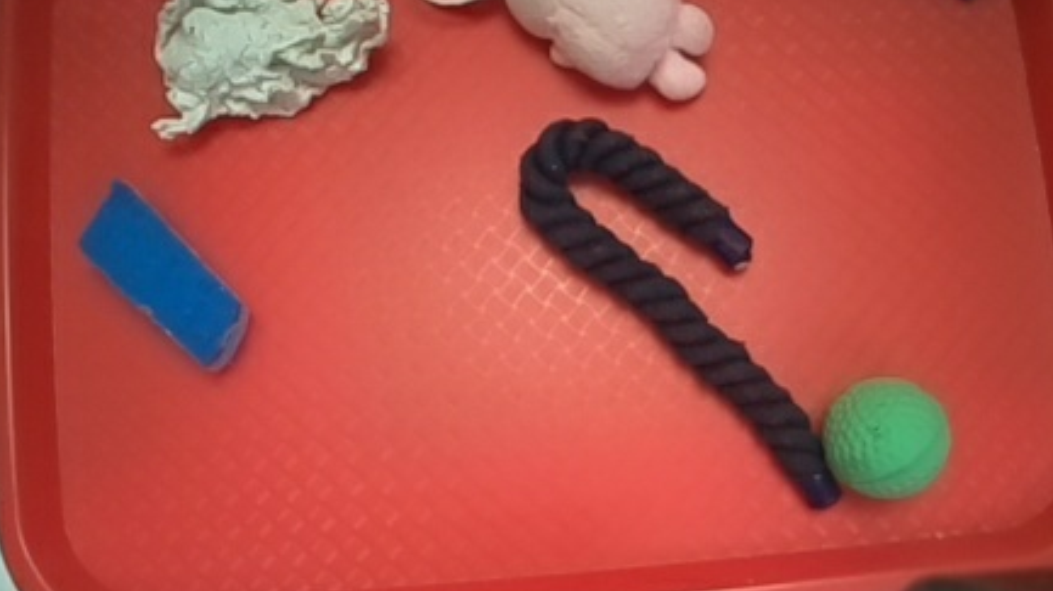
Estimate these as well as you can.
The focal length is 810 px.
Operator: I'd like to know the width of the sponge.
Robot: 0.03 m
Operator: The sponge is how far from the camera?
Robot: 0.27 m
